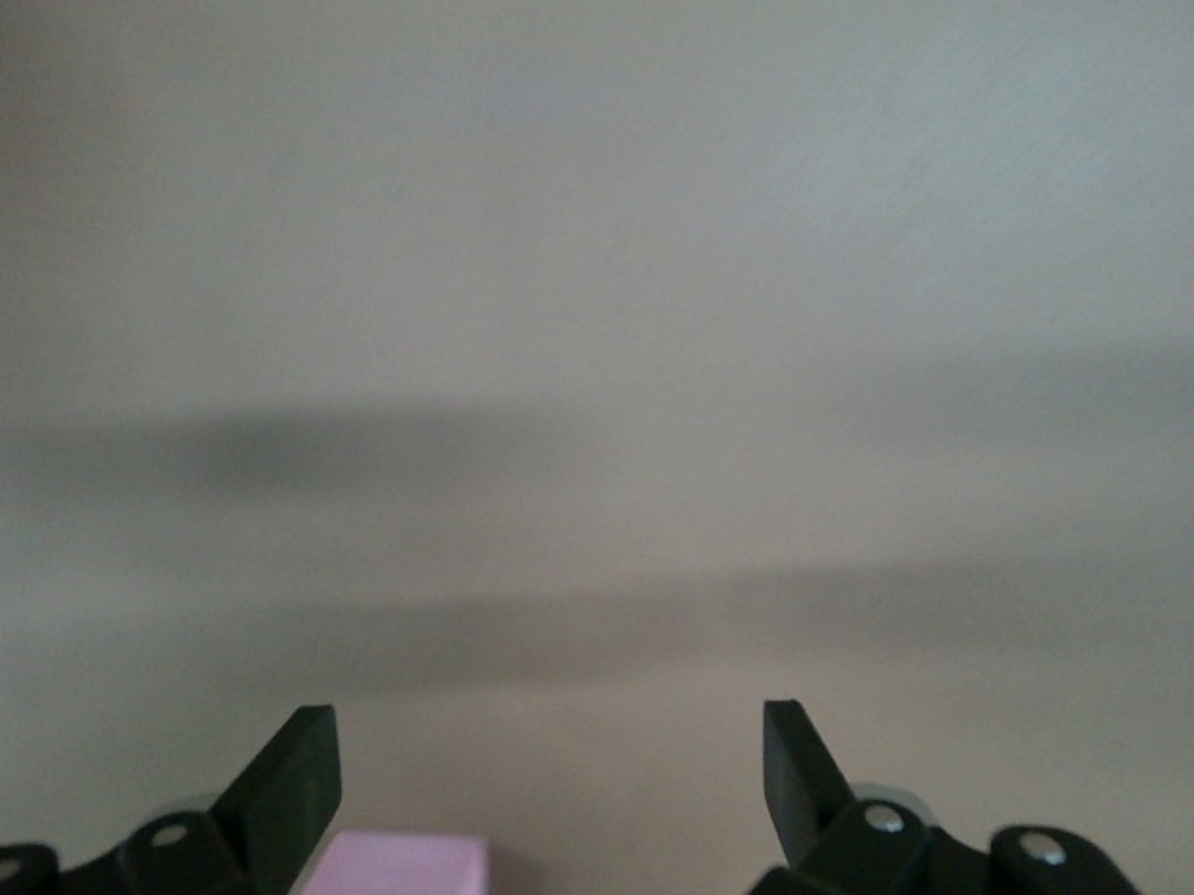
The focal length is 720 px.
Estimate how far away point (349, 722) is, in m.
0.290
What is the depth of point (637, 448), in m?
0.259
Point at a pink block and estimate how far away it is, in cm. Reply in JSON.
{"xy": [362, 862], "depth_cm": 28.5}
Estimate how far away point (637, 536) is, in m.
0.266
